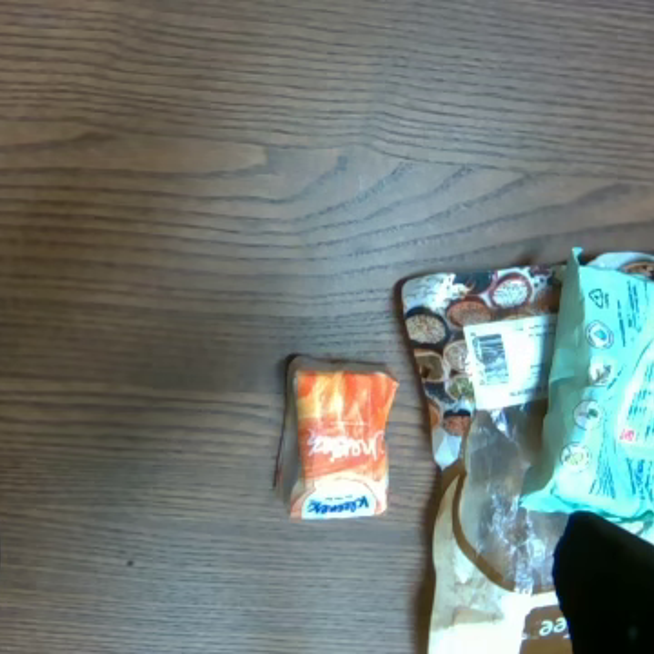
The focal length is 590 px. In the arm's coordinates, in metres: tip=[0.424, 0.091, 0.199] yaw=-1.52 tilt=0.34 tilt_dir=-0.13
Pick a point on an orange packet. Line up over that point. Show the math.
Orange packet: at (331, 456)
Spot straight below the gripper: (242, 346)
Offset right in the picture: about 0.042 m
Offset up in the picture: about -0.047 m
Picture right, in the arm's axes = (cos(yaw), sin(yaw)) = (cos(-1.52), sin(-1.52)) = (0.051, -0.999)
Picture up, in the arm's axes = (-sin(yaw), cos(yaw)) = (0.999, 0.051)
Move = offset right * picture right + offset up * picture up = 0.042 * (0.051, -0.999) + (-0.047) * (0.999, 0.051) = (-0.045, -0.044) m
Target = tip + move = (0.424, 0.091) + (-0.045, -0.044) = (0.379, 0.047) m
Distance to move = sqrt((-0.045)^2 + (-0.044)^2) = 0.063 m
Lined up already (within 0.02 m)? 0.063 >= 0.02, so no
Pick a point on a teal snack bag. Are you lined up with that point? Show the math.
Teal snack bag: at (634, 300)
Spot straight below the gripper: (242, 346)
Offset right in the picture: about 0.176 m
Offset up in the picture: about 0.027 m
Picture right, in the arm's axes = (cos(yaw), sin(yaw)) = (cos(-1.52), sin(-1.52)) = (0.051, -0.999)
Picture up, in the arm's axes = (-sin(yaw), cos(yaw)) = (0.999, 0.051)
Move = offset right * picture right + offset up * picture up = 0.176 * (0.051, -0.999) + 0.027 * (0.999, 0.051) = (0.036, -0.174) m
Target = tip + move = (0.424, 0.091) + (0.036, -0.174) = (0.460, -0.083) m
Distance to move = sqrt(0.036^2 + (-0.174)^2) = 0.178 m
Lined up (within 0.02 m)? 0.178 >= 0.02, so no
